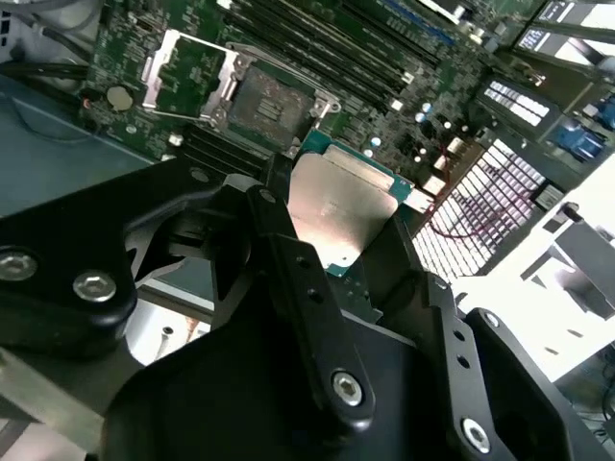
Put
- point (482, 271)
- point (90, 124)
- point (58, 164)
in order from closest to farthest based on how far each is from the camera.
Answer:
point (482, 271)
point (58, 164)
point (90, 124)

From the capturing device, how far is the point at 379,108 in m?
0.316

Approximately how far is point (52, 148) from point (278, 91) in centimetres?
18.0

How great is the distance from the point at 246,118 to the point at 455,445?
0.300 meters

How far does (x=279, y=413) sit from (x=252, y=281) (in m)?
0.034

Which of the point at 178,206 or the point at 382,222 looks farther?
the point at 382,222

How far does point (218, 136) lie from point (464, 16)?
0.207 m

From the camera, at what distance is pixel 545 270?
429 millimetres

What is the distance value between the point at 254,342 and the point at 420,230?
0.294 m

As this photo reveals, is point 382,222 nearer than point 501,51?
Yes

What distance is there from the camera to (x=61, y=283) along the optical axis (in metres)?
0.060

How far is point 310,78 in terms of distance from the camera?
306 mm

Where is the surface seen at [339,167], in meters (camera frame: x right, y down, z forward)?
(0.012, -0.022, 0.136)

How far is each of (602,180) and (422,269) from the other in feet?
0.434

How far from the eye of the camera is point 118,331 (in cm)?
6.3

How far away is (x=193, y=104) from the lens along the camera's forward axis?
32.0cm

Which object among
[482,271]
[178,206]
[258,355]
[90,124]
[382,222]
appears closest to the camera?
[258,355]

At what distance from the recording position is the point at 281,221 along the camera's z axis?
10.2cm

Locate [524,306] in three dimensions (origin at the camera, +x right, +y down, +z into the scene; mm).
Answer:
(270, 97, 468)

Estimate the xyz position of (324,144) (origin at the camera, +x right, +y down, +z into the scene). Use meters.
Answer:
(0.006, -0.029, 0.134)

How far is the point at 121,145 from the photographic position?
33.9 cm

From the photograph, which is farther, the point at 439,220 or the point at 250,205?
the point at 439,220

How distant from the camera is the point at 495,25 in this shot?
0.284 metres
